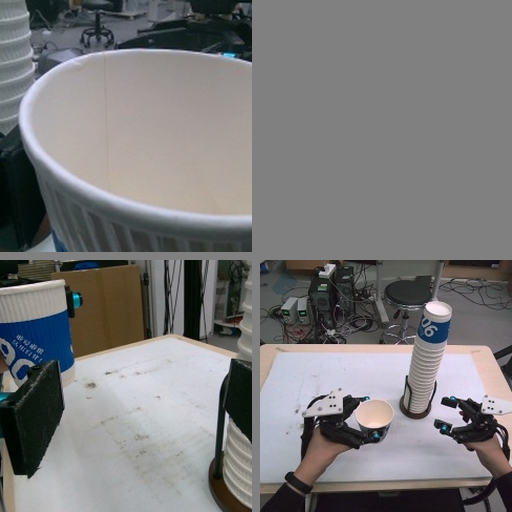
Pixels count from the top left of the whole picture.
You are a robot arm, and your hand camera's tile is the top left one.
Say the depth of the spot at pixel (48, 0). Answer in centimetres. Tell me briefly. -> It's about 373.8 cm away.
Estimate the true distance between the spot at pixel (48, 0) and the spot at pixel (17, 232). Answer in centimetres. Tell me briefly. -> It comes to 409.3 cm.
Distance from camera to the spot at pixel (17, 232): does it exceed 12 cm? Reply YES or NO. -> NO.
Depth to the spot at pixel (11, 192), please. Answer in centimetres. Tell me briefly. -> Around 7.1 cm.
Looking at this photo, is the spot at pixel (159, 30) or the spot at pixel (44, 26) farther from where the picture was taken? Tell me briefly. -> The spot at pixel (44, 26), it's more distant.
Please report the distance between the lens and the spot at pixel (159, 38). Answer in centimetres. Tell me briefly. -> It's about 29.1 cm away.
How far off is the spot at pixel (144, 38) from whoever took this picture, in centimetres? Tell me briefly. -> About 29.5 cm.
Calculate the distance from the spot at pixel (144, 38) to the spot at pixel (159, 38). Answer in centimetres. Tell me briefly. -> roughly 1.5 cm
